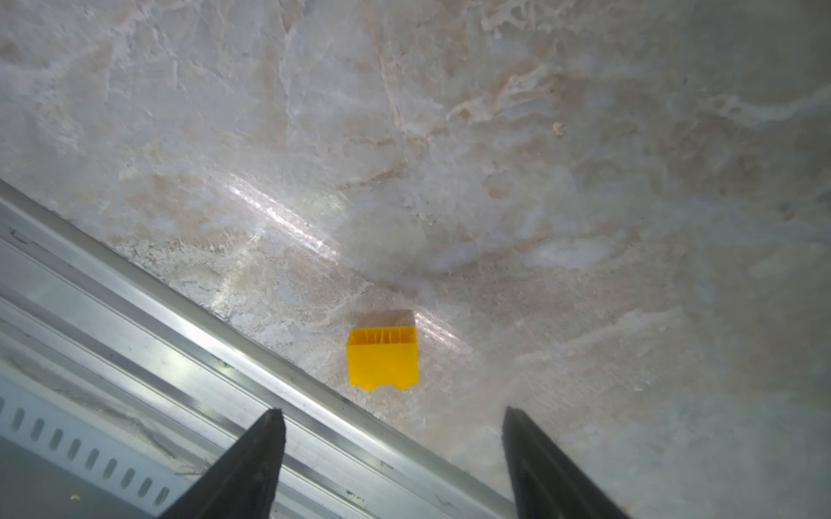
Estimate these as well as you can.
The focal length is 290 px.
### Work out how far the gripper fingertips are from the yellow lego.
Estimated at 37 mm.

